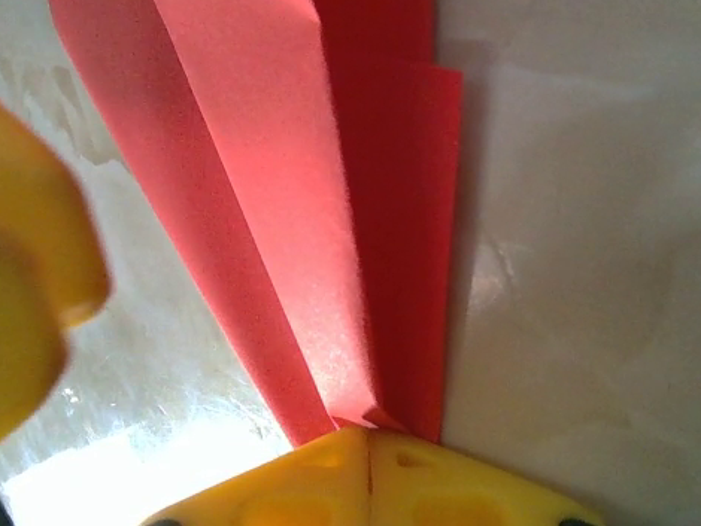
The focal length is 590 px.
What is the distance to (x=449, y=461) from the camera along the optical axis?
0.078m

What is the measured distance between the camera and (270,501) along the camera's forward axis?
0.072m

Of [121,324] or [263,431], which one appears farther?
[121,324]

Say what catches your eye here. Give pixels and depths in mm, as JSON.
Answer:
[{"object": "folded paper", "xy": [340, 172], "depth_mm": 73}]

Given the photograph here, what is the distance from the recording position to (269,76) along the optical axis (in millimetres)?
76

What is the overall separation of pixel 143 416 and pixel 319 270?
0.102m

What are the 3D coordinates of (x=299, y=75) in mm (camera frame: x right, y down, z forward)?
(-6, -23, 72)

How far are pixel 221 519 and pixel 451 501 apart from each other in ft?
0.088

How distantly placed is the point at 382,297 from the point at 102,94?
7.7cm

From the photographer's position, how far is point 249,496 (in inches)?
2.80

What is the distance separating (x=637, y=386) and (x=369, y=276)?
3.4 cm

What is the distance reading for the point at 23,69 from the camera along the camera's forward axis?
0.150 meters

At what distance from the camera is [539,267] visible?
65mm

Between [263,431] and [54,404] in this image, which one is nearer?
[263,431]

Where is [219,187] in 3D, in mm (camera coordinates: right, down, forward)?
(-22, -13, 97)

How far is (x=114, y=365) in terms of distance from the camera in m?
0.166

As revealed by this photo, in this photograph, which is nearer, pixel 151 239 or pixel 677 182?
pixel 677 182

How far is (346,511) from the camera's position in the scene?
0.219 ft
